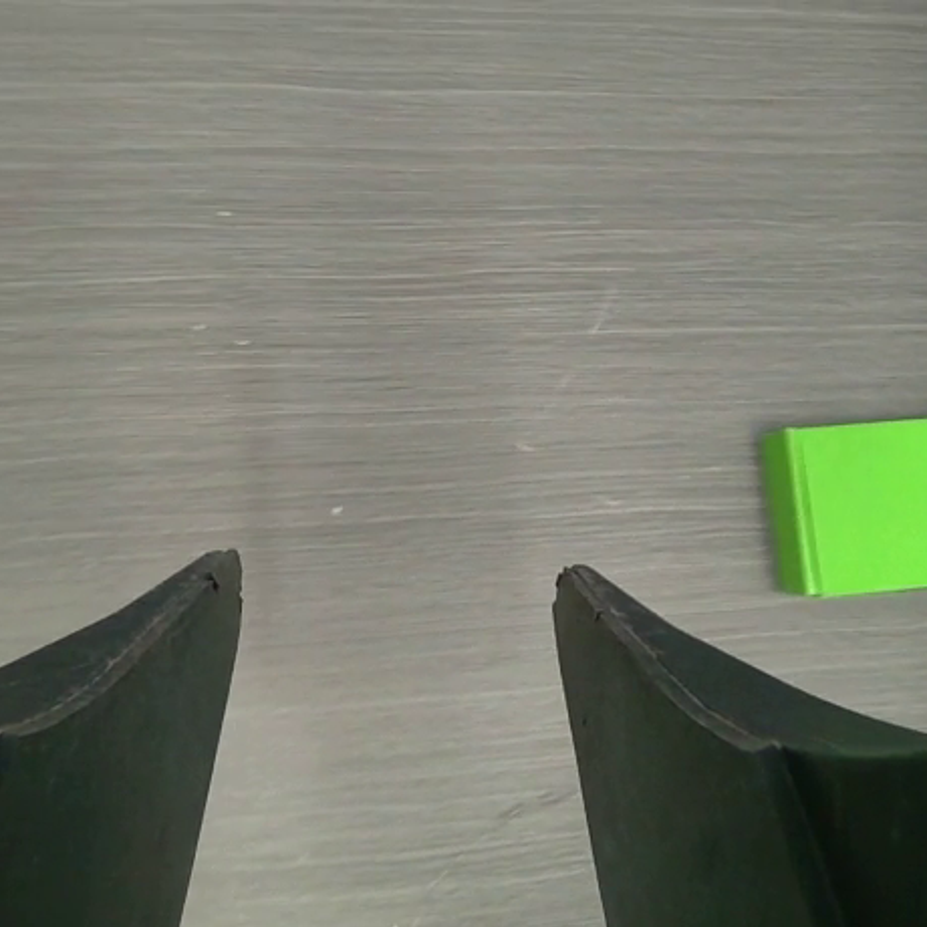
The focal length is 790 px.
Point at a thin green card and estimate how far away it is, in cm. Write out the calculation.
Pixel: (897, 504)
Edges: (894, 421), (909, 586)
Size in the image = √((909 − 894)² + (586 − 421)²) = 166 px
True size ≈ 8.0 cm
Distance = focal length × true size / size in the image = 790 × 8.0 / 166 = 38.1 cm
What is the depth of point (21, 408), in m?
0.36
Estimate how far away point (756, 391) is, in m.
0.40
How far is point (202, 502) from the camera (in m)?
0.36
